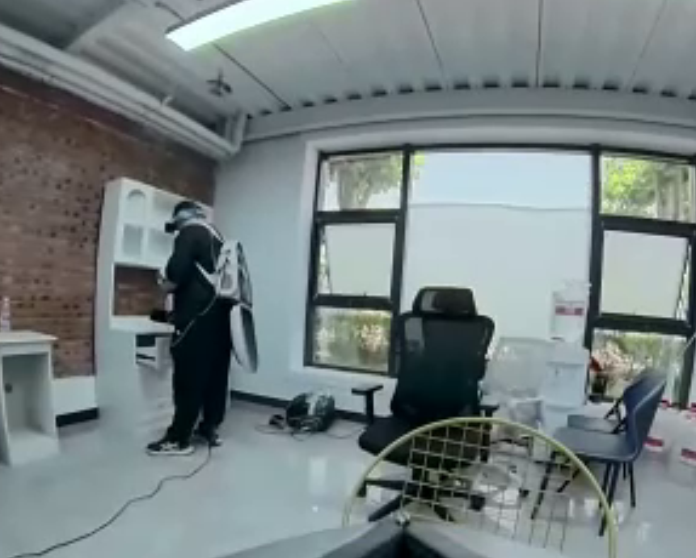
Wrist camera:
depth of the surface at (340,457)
220.2 cm.

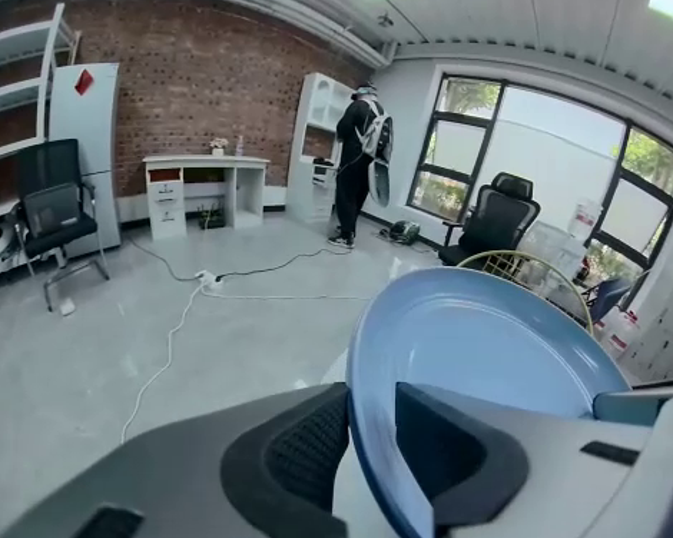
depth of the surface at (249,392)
77.4 cm.

